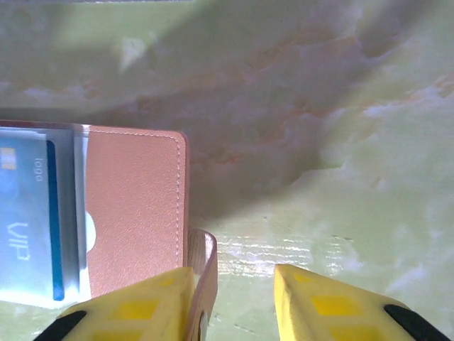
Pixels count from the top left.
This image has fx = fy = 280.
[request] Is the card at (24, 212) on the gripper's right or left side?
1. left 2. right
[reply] 1
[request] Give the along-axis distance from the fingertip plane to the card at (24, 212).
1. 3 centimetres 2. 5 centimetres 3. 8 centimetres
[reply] 2
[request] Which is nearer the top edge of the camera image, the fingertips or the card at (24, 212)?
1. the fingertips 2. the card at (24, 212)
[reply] 2
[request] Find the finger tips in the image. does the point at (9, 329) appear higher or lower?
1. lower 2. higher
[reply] 1
